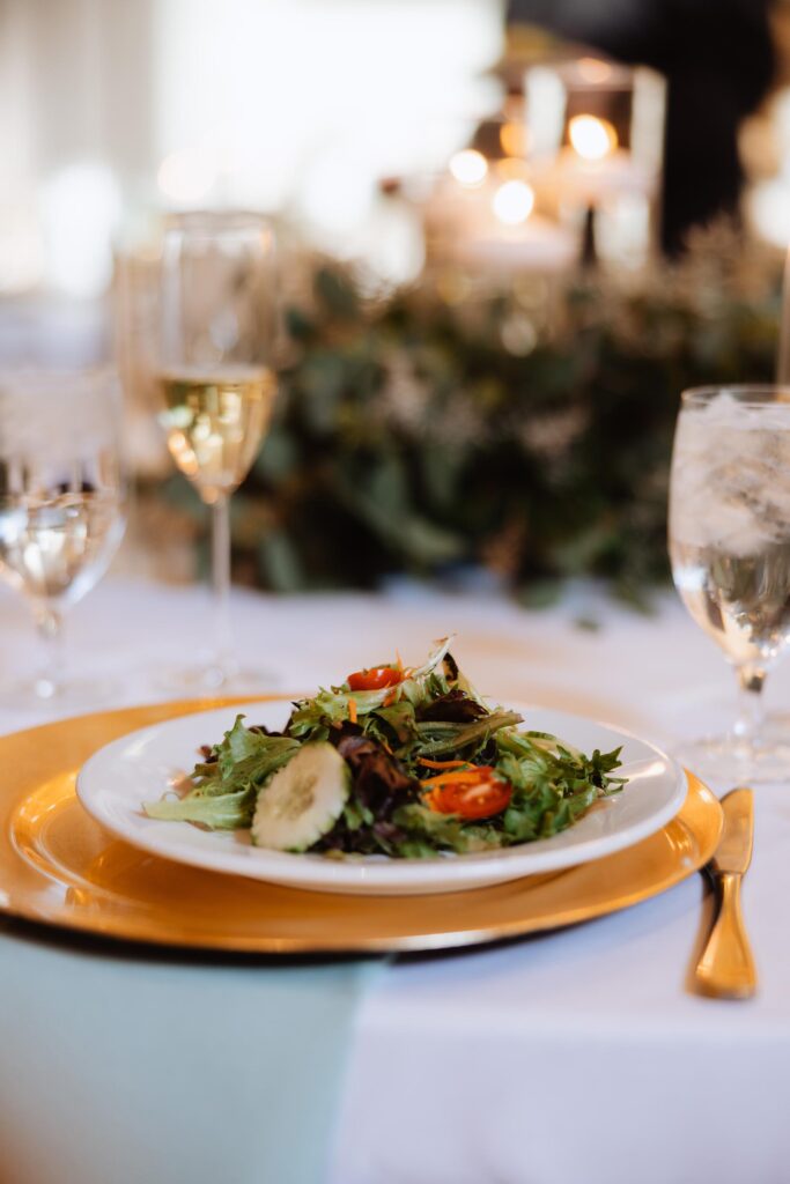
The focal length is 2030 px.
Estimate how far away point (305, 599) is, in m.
1.22
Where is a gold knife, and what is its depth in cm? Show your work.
Position in the image: (729, 924)
Endpoints: (724, 997), (738, 789)
Apparent size = √((738 - 724)² + (997 - 789)²) = 208 px
Physical size ≈ 6.8 cm
Distance from the camera = focal length × physical size / apparent size = 2030 × 6.8 / 208 = 66.4 cm
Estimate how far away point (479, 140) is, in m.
1.60
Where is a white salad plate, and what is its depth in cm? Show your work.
Position in the image: (371, 877)
Endpoints: (82, 800), (674, 815)
Apparent size = √((674 - 82)² + (815 - 800)²) = 592 px
Physical size ≈ 19.7 cm
Distance from the camera = focal length × physical size / apparent size = 2030 × 19.7 / 592 = 67.6 cm
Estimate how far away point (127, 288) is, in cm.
140.2
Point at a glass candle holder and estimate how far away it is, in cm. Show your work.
Position in the image: (599, 153)
Endpoints: (578, 60), (628, 268)
Apparent size = √((628 - 578)² + (268 - 60)²) = 214 px
Physical size ≈ 16.6 cm
Distance from the camera = focal length × physical size / apparent size = 2030 × 16.6 / 214 = 157.5 cm
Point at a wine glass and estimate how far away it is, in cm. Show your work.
Position in the image: (218, 390)
Endpoints: (218, 688), (221, 212)
Apparent size = √((221 - 218)² + (688 - 212)²) = 476 px
Physical size ≈ 23.9 cm
Distance from the camera = focal length × physical size / apparent size = 2030 × 23.9 / 476 = 101.9 cm
